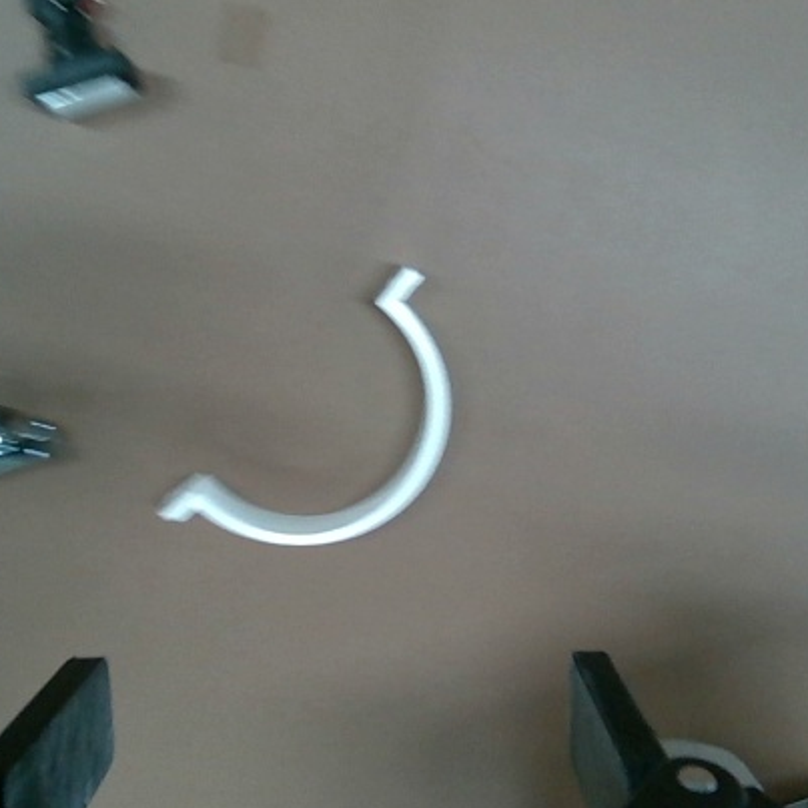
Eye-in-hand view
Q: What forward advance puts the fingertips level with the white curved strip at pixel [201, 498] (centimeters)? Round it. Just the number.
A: 27
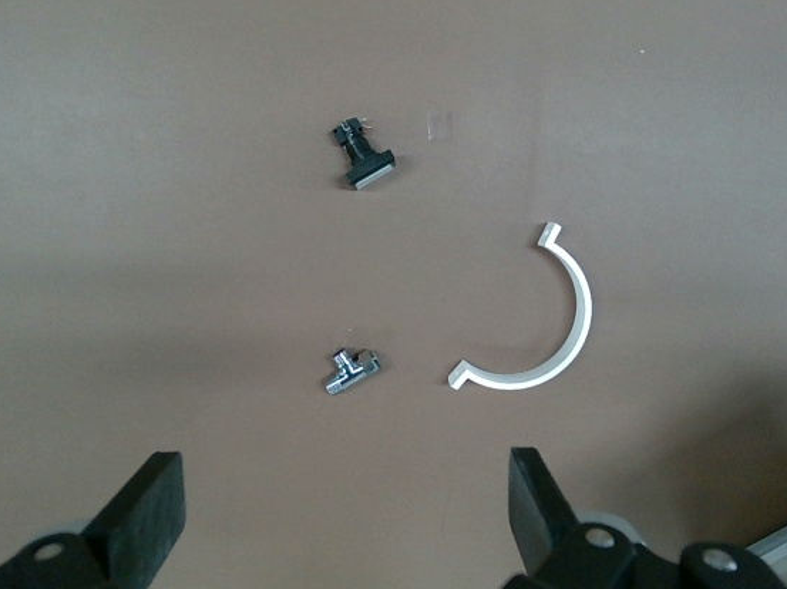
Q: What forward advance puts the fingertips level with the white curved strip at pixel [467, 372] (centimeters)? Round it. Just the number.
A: 39
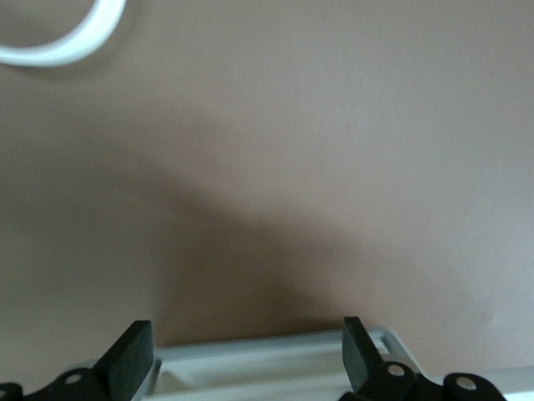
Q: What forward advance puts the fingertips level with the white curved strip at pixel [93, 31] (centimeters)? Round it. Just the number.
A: 10
